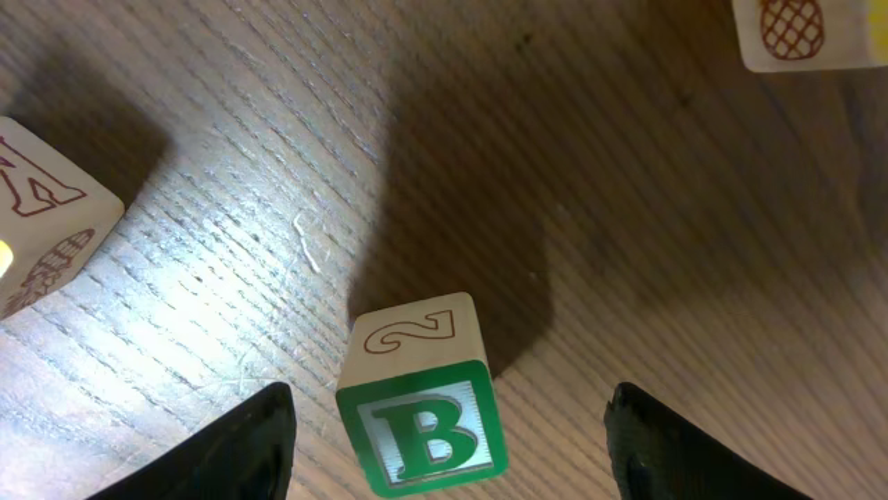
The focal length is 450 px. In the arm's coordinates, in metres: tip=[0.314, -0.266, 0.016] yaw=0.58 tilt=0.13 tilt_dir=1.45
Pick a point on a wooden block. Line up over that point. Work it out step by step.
Wooden block: at (802, 35)
Where the gripper would land: (442, 410)
Error right in the image ≈ 0.065 m
Error up in the image ≈ 0.074 m
Image right, in the arm's axes = (cos(yaw), sin(yaw)) = (cos(0.58), sin(0.58)) = (0.836, 0.548)
Image up, in the arm's axes = (-sin(yaw), cos(yaw)) = (-0.548, 0.836)
Move = error right × image right + error up × image up = 0.065 × (0.836, 0.548) + 0.074 × (-0.548, 0.836) = (0.014, 0.097) m
Target = tip + move = (0.314, -0.266) + (0.014, 0.097) = (0.328, -0.169) m
Distance to move = √(0.014² + 0.097²) = 0.098 m
Lined up already (within 0.02 m)? 0.098 ≥ 0.02, so no
